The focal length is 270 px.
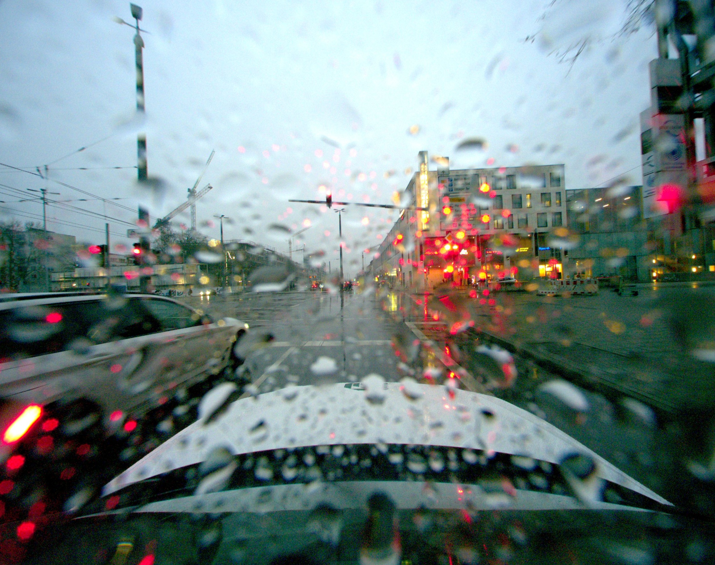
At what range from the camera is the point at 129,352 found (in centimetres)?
261

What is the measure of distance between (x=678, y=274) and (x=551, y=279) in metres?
41.6

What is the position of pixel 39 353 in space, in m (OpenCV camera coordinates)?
(-2.37, 0.53, 1.96)

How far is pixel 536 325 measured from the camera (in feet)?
25.3

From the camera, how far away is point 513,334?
6.68 m

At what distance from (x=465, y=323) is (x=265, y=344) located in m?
6.21

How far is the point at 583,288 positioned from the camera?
1766 centimetres

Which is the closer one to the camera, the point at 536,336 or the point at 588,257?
the point at 536,336

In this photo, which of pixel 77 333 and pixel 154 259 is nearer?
pixel 77 333

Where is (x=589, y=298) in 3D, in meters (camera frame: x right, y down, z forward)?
(14.83, 1.12, 17.48)

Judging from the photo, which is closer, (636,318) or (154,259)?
(636,318)

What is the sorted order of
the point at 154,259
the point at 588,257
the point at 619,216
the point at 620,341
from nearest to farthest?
1. the point at 620,341
2. the point at 154,259
3. the point at 588,257
4. the point at 619,216

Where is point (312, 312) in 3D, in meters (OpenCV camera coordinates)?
(-7.90, 4.93, 42.25)

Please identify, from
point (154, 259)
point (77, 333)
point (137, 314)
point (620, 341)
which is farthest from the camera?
point (154, 259)

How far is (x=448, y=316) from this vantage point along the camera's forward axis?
11.4 m

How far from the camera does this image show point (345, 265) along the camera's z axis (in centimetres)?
4316

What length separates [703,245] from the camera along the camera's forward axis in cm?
5155

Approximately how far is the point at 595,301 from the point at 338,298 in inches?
1256

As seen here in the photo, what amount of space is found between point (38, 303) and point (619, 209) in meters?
70.7

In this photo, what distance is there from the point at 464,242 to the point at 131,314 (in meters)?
53.5

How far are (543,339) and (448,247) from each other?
4388 centimetres

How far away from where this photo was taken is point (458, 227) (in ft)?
44.3

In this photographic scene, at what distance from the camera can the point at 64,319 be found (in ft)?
7.48
